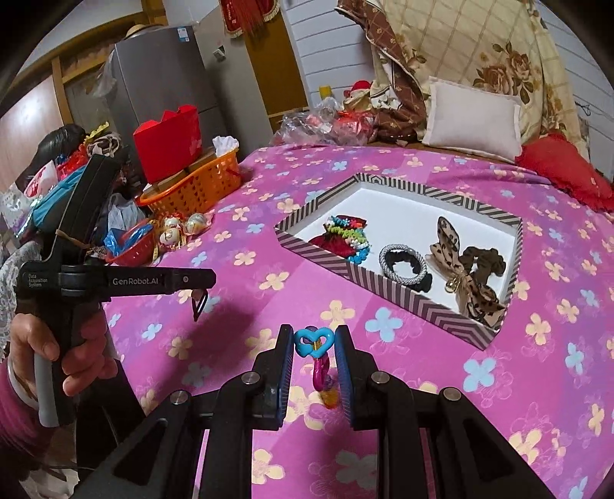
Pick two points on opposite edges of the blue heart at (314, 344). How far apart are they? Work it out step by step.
Actual size ≈ 1.5 cm
Edge pixels: (313, 330), (315, 358)
Apparent size = √((315 - 313)² + (358 - 330)²) = 28 px
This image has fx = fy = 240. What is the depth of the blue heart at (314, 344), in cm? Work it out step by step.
Distance = focal length × actual size / apparent size = 240 × 1.5 / 28 = 12.9 cm
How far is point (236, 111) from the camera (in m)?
1.402
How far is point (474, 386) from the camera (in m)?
0.158
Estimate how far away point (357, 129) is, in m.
0.812
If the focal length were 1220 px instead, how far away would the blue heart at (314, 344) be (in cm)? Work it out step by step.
Distance = focal length × actual size / apparent size = 1220 × 1.5 / 28 = 65.4 cm
